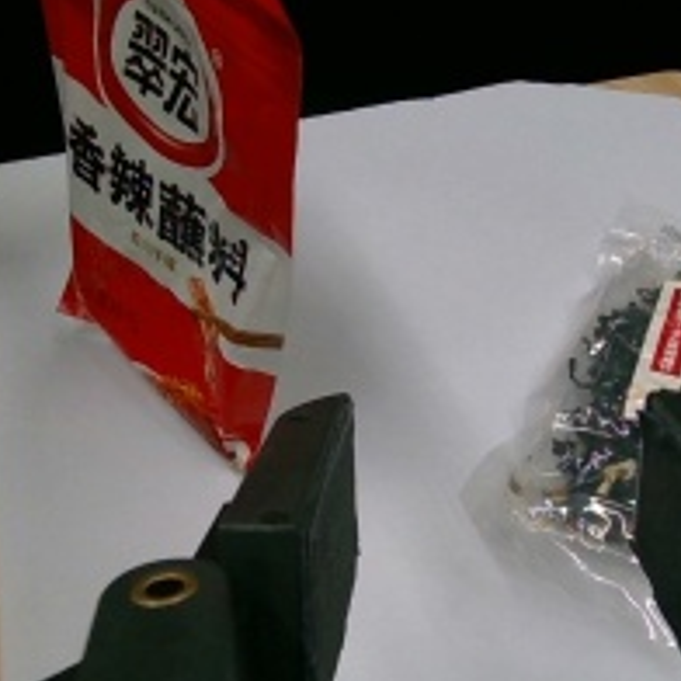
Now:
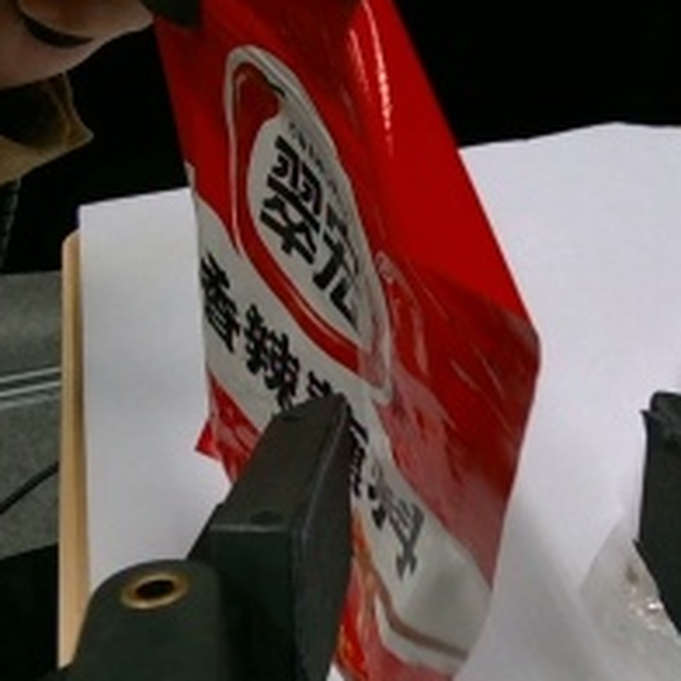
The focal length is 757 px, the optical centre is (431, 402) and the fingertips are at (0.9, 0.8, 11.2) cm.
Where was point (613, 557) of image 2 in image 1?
[496, 469]
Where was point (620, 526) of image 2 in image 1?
[507, 444]
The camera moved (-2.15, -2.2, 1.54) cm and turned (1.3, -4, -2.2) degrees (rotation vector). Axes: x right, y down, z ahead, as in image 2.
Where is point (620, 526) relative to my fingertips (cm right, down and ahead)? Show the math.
In image 1: (507, 444)
Lens distortion: small
With the camera's turn undone = (507, 444) rotated by (-1.3, 4, 2.2) degrees = (559, 466)
Parallax in x = 559 - 620 = -61 px
Pixels from centre = 559 - 431 = 128 px
Depth = (focal length * move right - pixels from centre * move ahead) / parallax = (757 * (-2.15) - 128 * 1.54) / (-61) = (-1627.55 - 197.12) / (-61) = -1824.67 / (-61) = 29.9 cm
Right of the camera = (x - centre x) * depth / focal length = (620 - 431) * 29.9 / 757 = 7.5 cm
Down from the camera = (y - centre y) * depth / focal length = (526 - 402) * 29.9 / 757 = 4.9 cm
From the fingertips = (right, down, depth) - fingertips = (7.5, 4.9, 29.9) - (0.9, 0.8, 11.2) = (6.6, 4.1, 18.7) cm
Between the fingers? no
